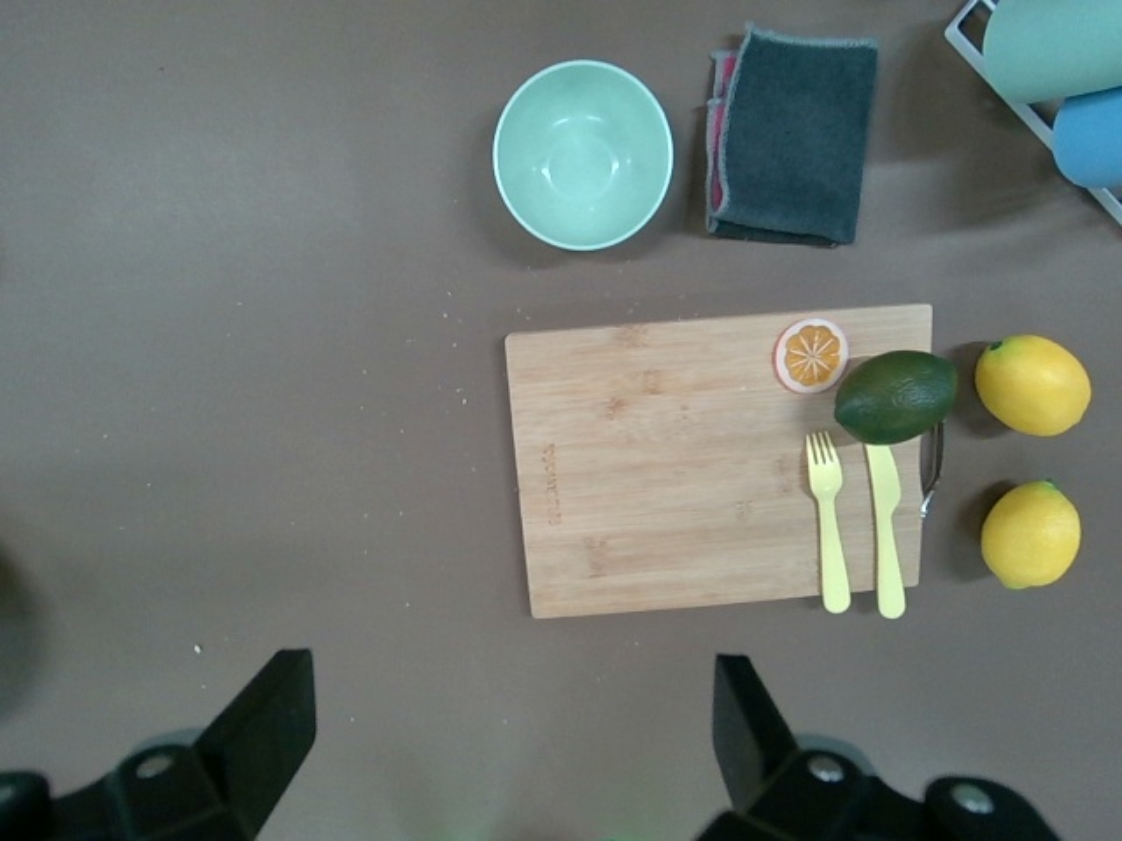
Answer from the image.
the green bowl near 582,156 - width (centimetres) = 12.0
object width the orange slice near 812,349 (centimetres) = 5.6
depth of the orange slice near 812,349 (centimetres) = 52.0
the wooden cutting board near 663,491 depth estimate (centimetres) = 54.9
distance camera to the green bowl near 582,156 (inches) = 19.3
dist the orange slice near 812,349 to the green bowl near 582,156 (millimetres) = 226
